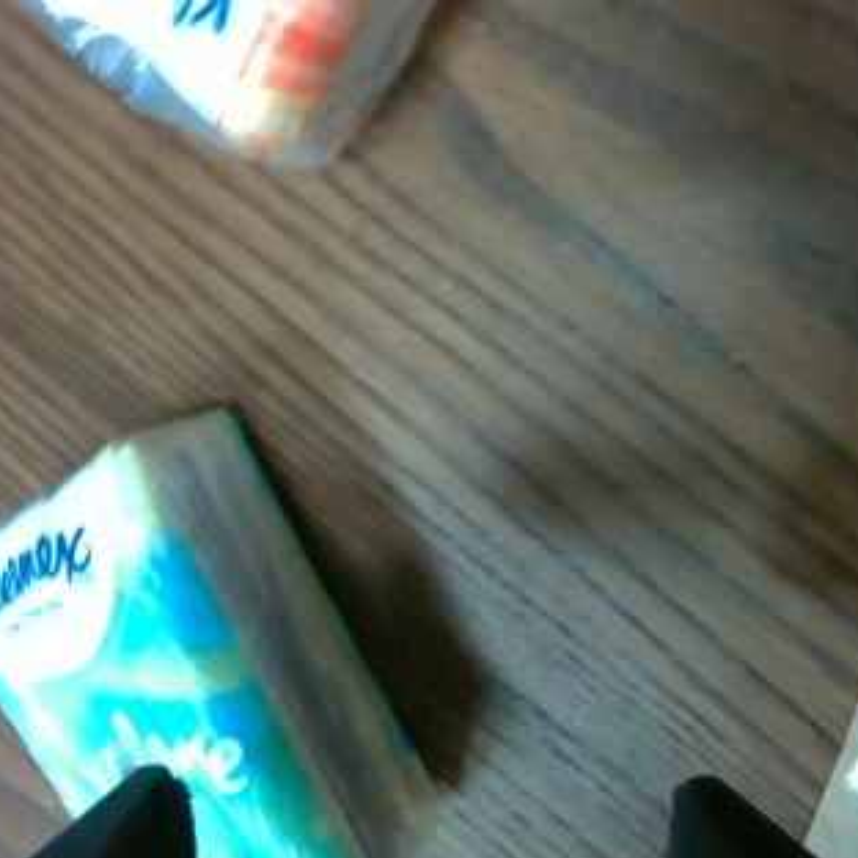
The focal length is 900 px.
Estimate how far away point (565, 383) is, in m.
0.118
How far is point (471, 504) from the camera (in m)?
0.129
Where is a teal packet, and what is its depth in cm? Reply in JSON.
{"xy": [133, 609], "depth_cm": 11.7}
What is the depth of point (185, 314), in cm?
13.6
